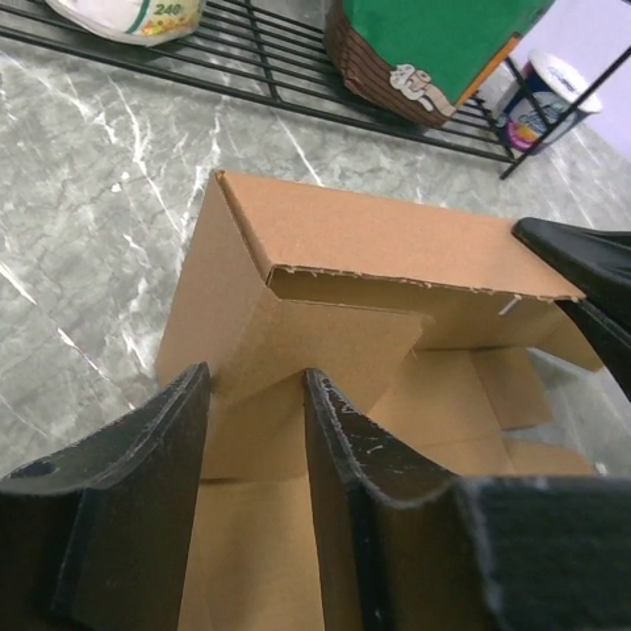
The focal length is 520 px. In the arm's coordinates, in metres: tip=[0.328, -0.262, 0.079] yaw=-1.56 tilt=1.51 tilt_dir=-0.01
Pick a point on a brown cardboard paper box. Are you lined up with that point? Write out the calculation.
Brown cardboard paper box: at (281, 296)
Spot straight below the gripper: (255, 379)
Gap right in the picture ≈ -0.004 m
Gap up in the picture ≈ 0.010 m
Picture right, in the arm's axes = (cos(yaw), sin(yaw)) = (cos(-1.56), sin(-1.56)) = (0.011, -1.000)
Picture up, in the arm's axes = (-sin(yaw), cos(yaw)) = (1.000, 0.011)
Move = gap right · picture right + gap up · picture up = -0.004 · (0.011, -1.000) + 0.010 · (1.000, 0.011) = (0.010, 0.004) m
Goal = tip + move = (0.328, -0.262) + (0.010, 0.004) = (0.338, -0.258) m
Length of the move = √(0.010² + 0.004²) = 0.011 m
Lined up (within 0.02 m)? 0.011 < 0.02, so yes
